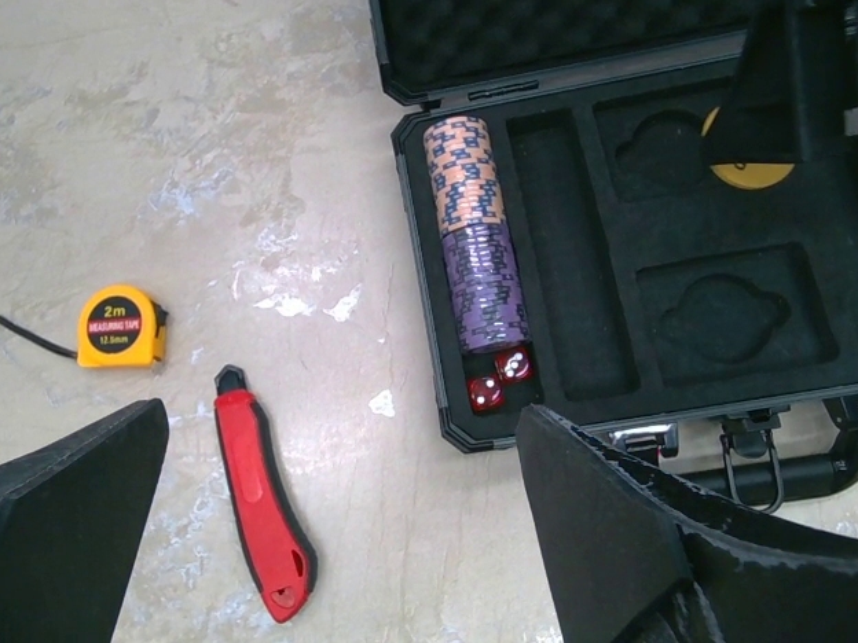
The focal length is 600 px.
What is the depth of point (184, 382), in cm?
40.9
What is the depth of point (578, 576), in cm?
10.5
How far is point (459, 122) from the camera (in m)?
0.35
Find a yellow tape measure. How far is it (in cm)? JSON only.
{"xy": [121, 334], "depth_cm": 40.0}
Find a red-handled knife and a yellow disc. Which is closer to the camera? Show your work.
Red-handled knife: at (275, 546), depth ≈ 35.9 cm
Yellow disc: at (733, 175), depth ≈ 29.7 cm
Comparison: 29.7 < 35.9
Closer: yellow disc
